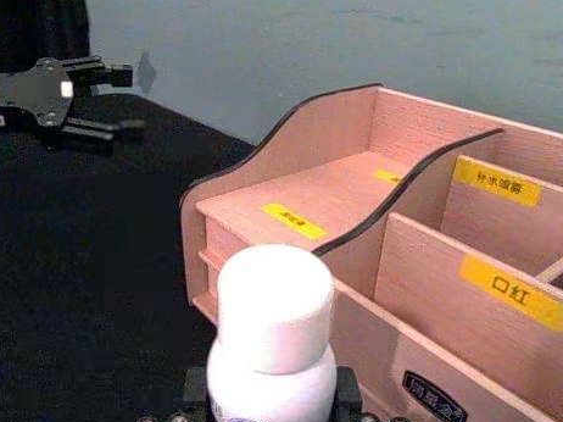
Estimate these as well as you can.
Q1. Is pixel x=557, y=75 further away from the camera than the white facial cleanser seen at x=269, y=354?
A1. yep

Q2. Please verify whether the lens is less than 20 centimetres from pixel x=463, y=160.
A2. nope

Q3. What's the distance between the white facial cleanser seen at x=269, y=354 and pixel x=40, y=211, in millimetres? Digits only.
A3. 422

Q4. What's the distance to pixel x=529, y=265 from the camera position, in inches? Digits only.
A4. 10.9

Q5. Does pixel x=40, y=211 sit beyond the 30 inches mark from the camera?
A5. nope

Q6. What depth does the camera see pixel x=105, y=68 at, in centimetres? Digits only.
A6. 40.7

